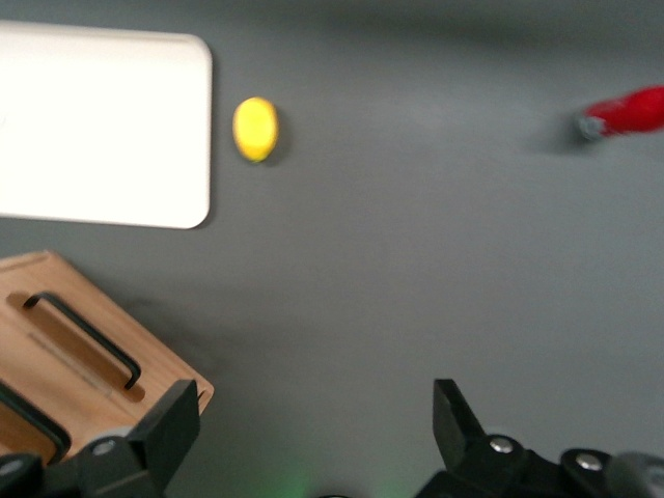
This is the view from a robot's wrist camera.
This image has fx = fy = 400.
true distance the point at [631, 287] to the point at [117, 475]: 0.730 metres
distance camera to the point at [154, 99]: 0.572 metres
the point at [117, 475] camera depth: 0.089 metres
